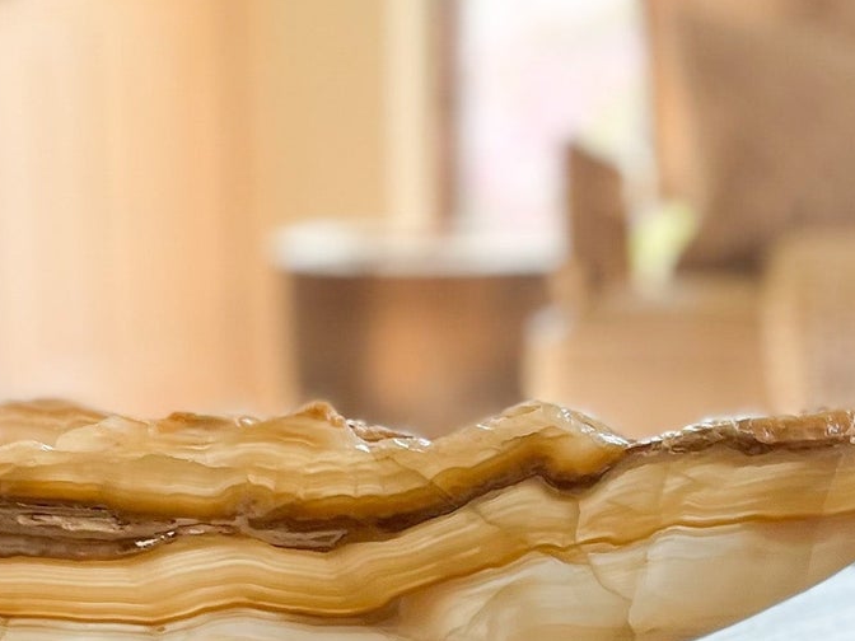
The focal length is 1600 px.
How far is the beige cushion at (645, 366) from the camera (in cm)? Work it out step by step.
Endpoints: (525, 383), (761, 337)
Real size ≈ 22.8 cm
Apparent size = √((761 - 525)² + (383 - 337)²) = 240 px
Distance = focal length · real size / apparent size = 1600 · 22.8 / 240 = 152.0 cm
